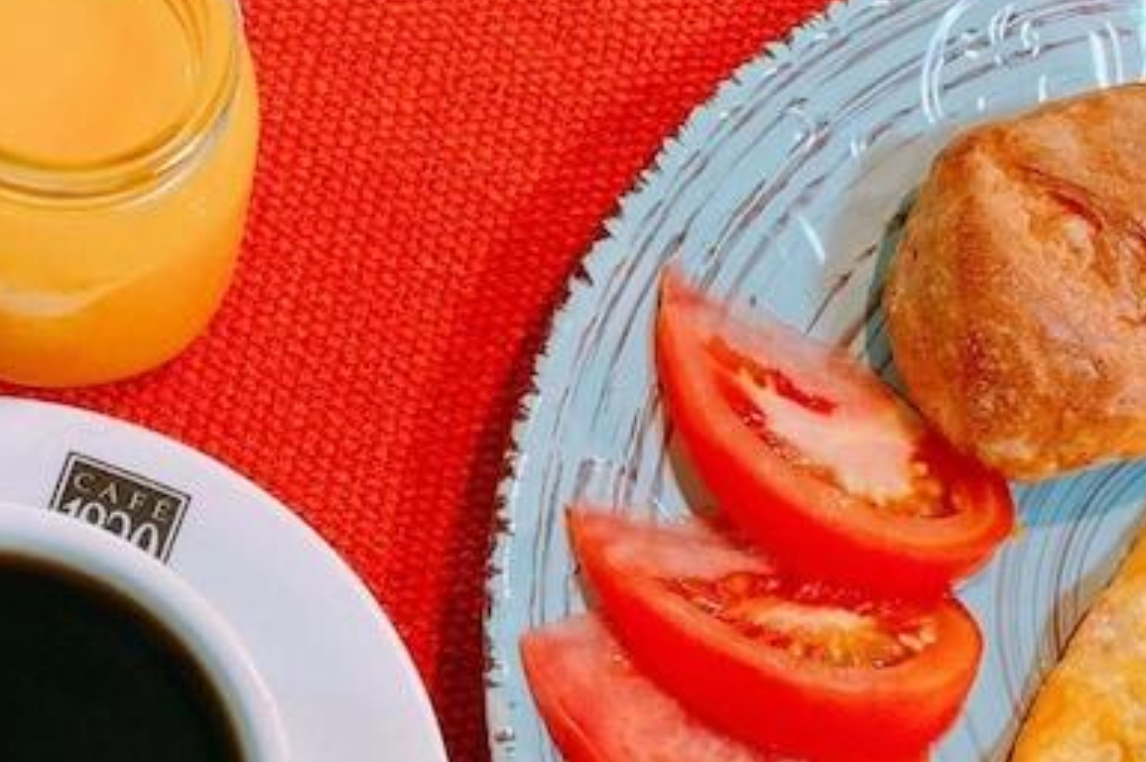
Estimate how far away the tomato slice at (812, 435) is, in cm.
43.2
